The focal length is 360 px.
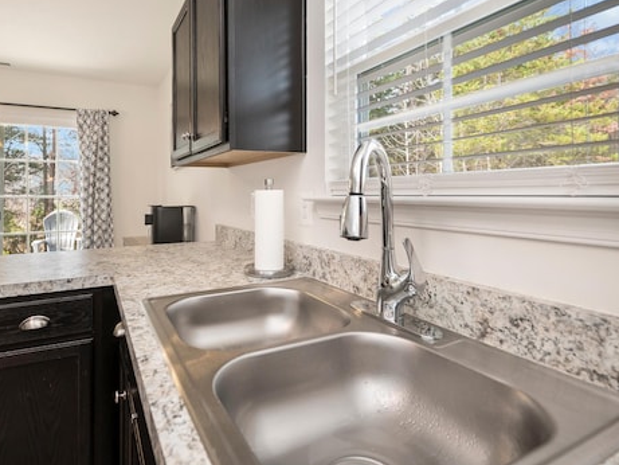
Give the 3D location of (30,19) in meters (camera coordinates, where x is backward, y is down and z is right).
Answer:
(-2.41, -1.60, -2.10)

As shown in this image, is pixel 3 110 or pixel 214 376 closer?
pixel 214 376

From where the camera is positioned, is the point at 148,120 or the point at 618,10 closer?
the point at 618,10

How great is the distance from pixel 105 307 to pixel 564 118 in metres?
1.36

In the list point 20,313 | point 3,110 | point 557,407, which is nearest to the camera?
point 557,407

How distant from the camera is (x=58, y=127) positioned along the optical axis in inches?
141

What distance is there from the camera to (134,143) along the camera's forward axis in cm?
399

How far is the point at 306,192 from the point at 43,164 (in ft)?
12.0

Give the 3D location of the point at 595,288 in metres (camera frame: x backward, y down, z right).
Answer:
(-0.65, 0.09, 0.45)

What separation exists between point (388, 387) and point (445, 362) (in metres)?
0.14

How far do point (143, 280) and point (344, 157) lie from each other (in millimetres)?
791

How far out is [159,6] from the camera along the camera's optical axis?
7.94 ft

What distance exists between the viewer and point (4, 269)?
1.20 m

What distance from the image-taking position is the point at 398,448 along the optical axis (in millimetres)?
672

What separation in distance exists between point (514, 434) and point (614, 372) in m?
0.17

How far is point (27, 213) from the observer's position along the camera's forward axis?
11.3ft

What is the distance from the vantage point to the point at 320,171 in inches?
50.7

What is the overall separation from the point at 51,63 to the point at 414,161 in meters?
3.90

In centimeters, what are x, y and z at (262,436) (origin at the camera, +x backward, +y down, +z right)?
(-64, 36, -9)

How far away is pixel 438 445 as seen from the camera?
0.67 metres

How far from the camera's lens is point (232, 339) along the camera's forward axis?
1034mm

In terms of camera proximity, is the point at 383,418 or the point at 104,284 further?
the point at 104,284

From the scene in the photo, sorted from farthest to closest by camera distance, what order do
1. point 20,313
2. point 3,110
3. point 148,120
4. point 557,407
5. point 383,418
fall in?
1. point 148,120
2. point 3,110
3. point 20,313
4. point 383,418
5. point 557,407
